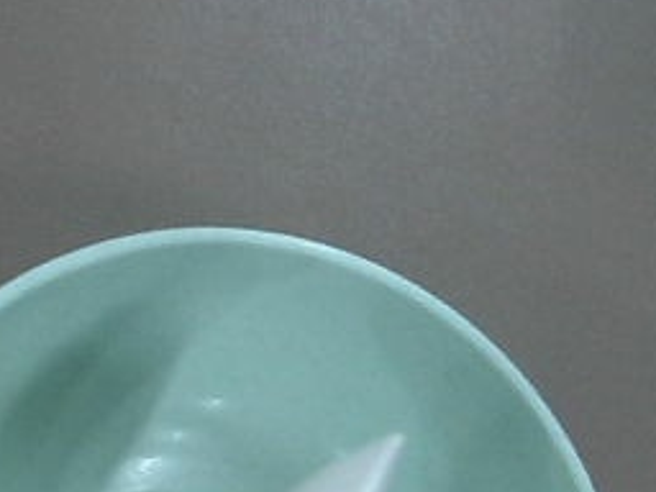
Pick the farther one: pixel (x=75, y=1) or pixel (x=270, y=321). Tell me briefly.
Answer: Of pixel (x=75, y=1) and pixel (x=270, y=321), the more remote from the camera is pixel (x=75, y=1).
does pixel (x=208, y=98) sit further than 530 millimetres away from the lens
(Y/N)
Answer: N
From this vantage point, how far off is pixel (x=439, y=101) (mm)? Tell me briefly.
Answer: Pixel (x=439, y=101) has a depth from the camera of 289 millimetres.
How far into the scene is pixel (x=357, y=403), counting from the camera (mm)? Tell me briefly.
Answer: Pixel (x=357, y=403) lies at roughly 226 millimetres from the camera.
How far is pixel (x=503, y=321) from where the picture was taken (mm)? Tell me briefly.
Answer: The range from the camera to pixel (x=503, y=321) is 278 millimetres.
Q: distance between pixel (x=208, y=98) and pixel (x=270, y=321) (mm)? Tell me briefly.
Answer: distance from pixel (x=208, y=98) to pixel (x=270, y=321) is roughly 72 millimetres
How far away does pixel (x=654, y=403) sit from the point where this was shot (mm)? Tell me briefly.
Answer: In this image, the depth of pixel (x=654, y=403) is roughly 286 millimetres.
